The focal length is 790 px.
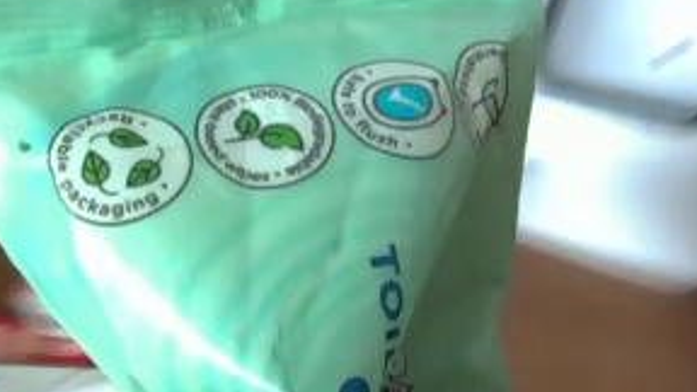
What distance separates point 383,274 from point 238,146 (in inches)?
0.84

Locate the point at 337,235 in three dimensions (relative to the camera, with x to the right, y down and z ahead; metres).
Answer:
(-0.001, 0.004, 0.085)

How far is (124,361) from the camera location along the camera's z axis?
0.277 feet

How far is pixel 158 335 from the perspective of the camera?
0.081 m

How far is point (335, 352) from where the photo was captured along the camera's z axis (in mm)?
80

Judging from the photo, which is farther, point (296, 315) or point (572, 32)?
point (572, 32)

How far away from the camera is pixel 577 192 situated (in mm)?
289

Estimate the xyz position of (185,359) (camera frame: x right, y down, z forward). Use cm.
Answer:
(-1.7, 1.7, 8.0)

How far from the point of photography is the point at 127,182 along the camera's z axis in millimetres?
84

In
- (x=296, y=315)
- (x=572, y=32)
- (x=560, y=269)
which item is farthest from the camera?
(x=560, y=269)

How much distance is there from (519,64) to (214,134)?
1.55 inches

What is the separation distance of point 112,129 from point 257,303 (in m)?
0.026

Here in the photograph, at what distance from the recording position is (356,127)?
9.1cm

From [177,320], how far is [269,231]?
14mm

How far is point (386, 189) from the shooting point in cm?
8.8

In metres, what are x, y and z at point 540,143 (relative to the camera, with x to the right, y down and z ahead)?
(0.066, -0.018, 0.285)

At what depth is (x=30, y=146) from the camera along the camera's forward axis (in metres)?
0.085

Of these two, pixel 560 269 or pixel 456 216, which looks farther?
pixel 560 269

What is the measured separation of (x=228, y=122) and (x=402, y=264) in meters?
0.025

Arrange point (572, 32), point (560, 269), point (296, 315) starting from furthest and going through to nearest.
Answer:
point (560, 269)
point (572, 32)
point (296, 315)

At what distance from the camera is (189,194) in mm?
84

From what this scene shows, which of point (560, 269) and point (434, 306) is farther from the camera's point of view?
point (560, 269)
